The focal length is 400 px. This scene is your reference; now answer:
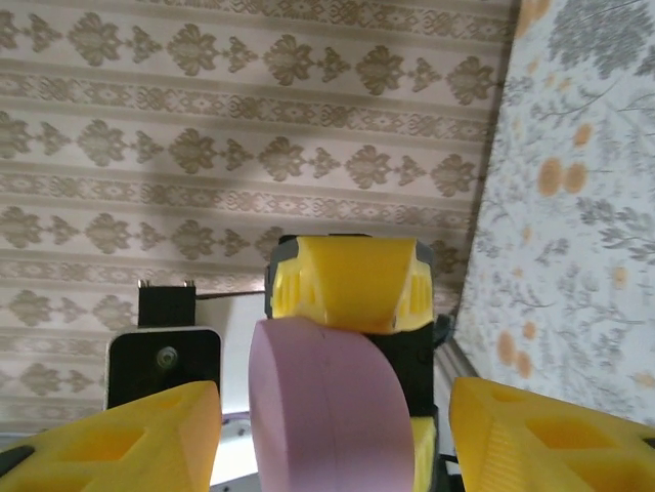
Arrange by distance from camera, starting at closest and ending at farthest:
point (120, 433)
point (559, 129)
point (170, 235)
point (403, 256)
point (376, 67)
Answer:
point (120, 433) < point (403, 256) < point (559, 129) < point (376, 67) < point (170, 235)

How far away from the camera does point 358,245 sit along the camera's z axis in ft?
0.356

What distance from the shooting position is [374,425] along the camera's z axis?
6.7 cm

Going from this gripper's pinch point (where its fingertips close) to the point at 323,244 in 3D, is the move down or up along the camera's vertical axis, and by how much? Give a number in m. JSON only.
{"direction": "up", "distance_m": 0.036}

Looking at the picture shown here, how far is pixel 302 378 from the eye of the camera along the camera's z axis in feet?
0.230

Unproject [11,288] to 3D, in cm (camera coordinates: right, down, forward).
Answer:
(-53.1, 7.1, 65.7)

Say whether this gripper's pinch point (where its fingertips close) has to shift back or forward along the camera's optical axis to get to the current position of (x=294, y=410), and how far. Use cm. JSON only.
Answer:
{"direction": "back", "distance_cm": 2.7}

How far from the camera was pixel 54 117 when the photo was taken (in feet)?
1.912

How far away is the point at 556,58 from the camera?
1.357 ft

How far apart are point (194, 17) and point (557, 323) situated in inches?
23.35

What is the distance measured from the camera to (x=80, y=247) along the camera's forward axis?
0.644 metres

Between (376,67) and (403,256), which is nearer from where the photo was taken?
(403,256)

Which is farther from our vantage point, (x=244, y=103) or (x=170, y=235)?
(x=170, y=235)

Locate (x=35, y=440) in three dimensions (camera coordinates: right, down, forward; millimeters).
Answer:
(-49, 32, 66)

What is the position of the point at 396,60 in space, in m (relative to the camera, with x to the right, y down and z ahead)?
(0.097, -0.271, 0.584)

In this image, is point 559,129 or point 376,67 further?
point 376,67

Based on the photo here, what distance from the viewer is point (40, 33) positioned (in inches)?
21.63

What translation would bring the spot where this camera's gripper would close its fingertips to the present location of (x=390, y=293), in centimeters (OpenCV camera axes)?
(1.3, -2.4, 0.3)

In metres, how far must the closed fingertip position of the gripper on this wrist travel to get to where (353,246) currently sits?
0.039

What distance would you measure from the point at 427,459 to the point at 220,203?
1.896ft

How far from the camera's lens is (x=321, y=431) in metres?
0.065

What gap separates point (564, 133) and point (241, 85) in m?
0.429

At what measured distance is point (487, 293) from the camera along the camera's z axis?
20.78 inches

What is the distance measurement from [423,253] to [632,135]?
29.3 centimetres

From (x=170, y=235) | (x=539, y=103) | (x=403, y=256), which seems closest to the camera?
(x=403, y=256)

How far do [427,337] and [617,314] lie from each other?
0.908ft

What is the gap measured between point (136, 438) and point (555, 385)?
1.336ft
